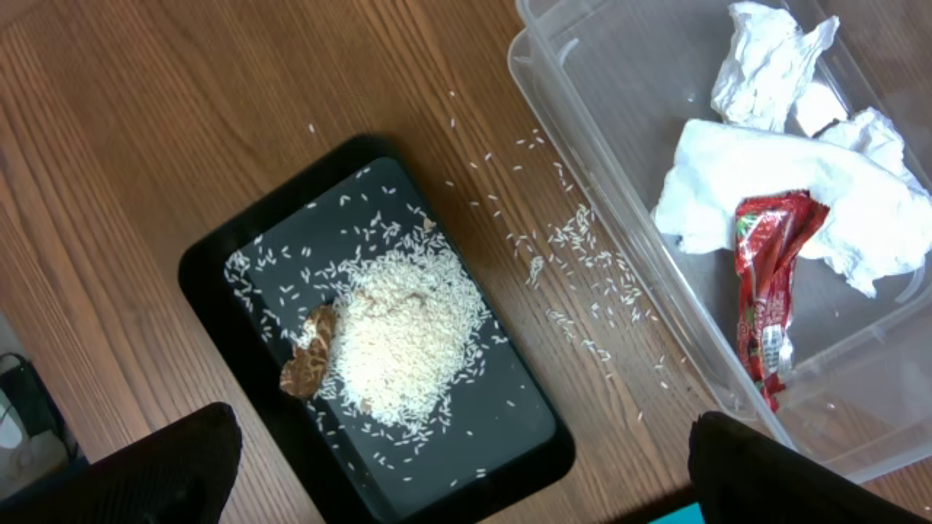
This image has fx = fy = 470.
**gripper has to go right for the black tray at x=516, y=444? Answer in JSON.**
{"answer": true}

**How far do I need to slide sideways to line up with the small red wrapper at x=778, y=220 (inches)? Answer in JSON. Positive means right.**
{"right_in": 8}

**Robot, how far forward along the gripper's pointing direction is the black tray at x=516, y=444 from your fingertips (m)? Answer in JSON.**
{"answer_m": 0.19}

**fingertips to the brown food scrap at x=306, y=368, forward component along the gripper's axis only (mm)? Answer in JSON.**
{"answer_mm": 207}

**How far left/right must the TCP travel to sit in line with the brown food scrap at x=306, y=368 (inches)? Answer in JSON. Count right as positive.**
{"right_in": -5}

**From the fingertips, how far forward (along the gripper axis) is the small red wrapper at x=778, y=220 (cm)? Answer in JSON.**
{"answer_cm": 21}

